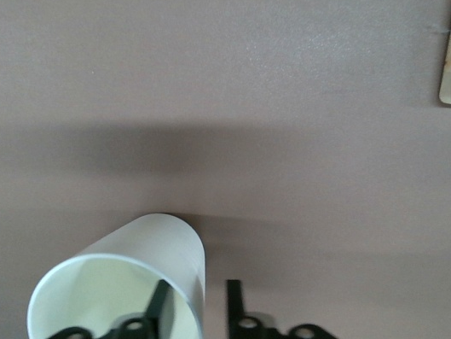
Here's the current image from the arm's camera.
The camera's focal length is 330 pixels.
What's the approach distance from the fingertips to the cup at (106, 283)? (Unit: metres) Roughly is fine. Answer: 0.03 metres
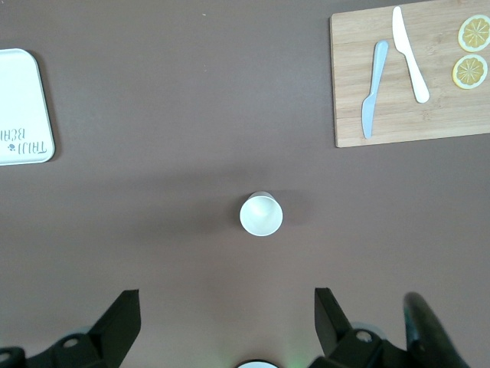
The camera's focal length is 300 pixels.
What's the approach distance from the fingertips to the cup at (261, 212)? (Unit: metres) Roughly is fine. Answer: 0.40 metres
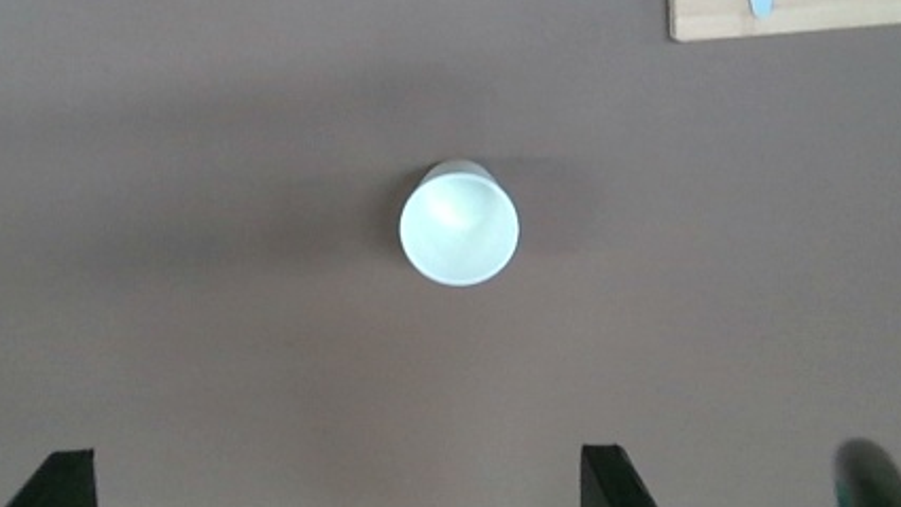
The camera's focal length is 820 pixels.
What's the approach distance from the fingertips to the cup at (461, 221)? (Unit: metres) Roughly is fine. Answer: 0.40 metres
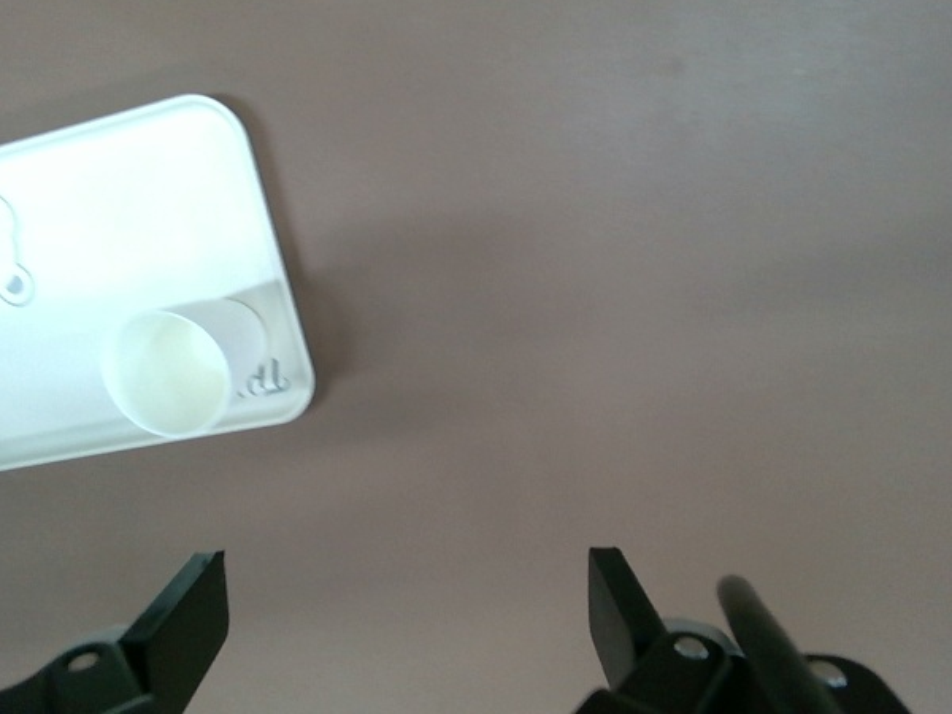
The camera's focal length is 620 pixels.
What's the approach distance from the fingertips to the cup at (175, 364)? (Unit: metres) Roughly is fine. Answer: 0.24 metres
